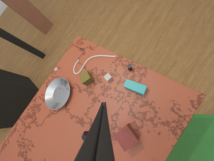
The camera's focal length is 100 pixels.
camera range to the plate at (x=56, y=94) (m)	0.503
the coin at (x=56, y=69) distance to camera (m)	0.561
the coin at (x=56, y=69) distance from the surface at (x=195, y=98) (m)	0.637
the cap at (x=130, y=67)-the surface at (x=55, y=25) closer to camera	cap at (x=130, y=67)
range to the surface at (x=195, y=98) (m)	0.307
